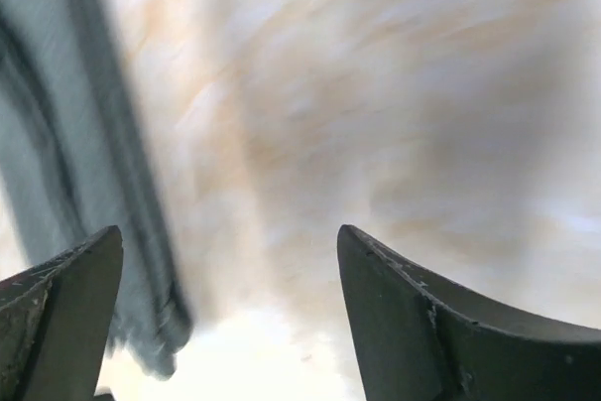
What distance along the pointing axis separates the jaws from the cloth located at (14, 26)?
167 millimetres.
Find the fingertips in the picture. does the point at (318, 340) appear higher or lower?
Lower.
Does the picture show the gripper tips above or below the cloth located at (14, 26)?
Below.
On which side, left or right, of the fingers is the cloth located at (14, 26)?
Left.
